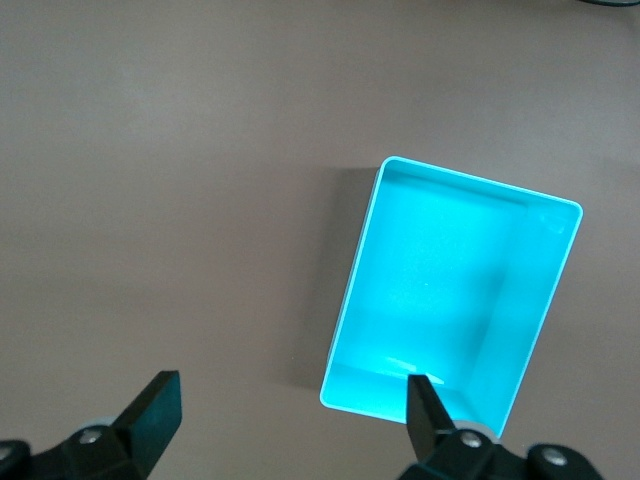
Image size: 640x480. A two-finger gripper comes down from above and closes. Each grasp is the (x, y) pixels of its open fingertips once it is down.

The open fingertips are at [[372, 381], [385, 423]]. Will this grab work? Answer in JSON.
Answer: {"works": true}

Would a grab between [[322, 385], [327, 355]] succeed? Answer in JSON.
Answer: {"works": false, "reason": "too_narrow"}

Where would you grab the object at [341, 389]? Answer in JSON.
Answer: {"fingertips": [[310, 377], [340, 364]]}

